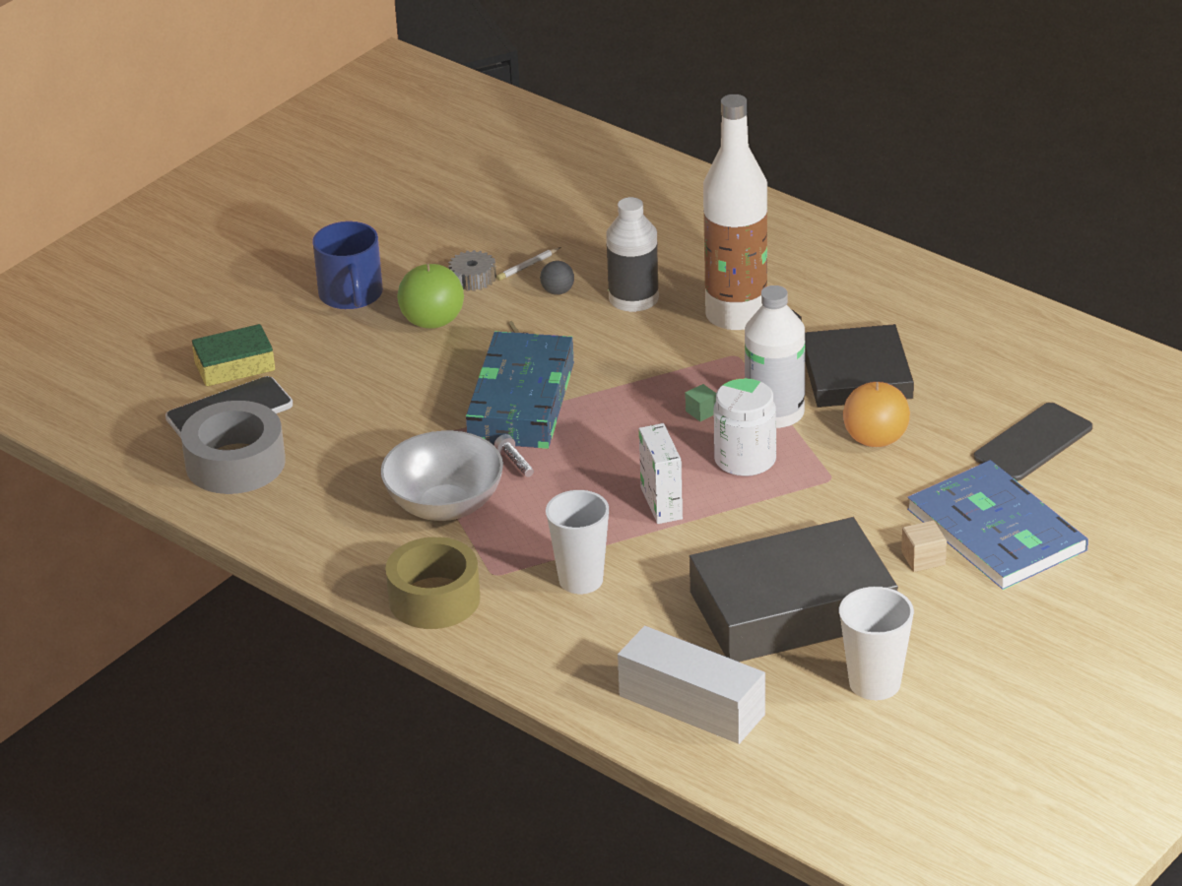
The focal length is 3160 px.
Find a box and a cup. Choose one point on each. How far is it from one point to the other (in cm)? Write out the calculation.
Box: pixel (521, 388), depth ≈ 370.4 cm
Cup: pixel (876, 640), depth ≈ 324.6 cm
Offset across the image ≈ 45.9 cm
Depth offset = 370.4 − 324.6 = 45.8 cm
Distance = √(offset across the image² + depth offset²) = √(45.9² + 45.8²) = 64.8 cm
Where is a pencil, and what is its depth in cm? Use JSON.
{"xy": [526, 264], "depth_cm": 397.3}
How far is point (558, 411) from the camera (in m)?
3.73
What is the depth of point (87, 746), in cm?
433.9
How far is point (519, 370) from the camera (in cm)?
373.3
